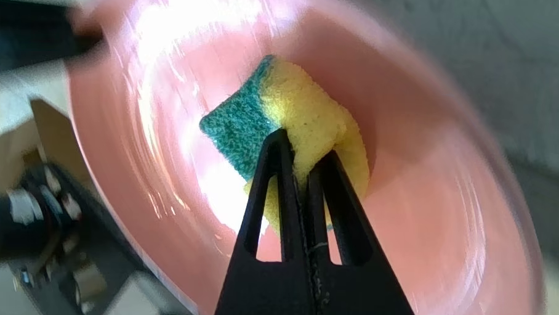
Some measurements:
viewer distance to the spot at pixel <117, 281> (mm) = 437
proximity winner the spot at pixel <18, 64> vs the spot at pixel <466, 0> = spot at pixel <18, 64>
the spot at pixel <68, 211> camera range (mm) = 473
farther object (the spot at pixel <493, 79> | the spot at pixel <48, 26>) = spot at pixel <493, 79>
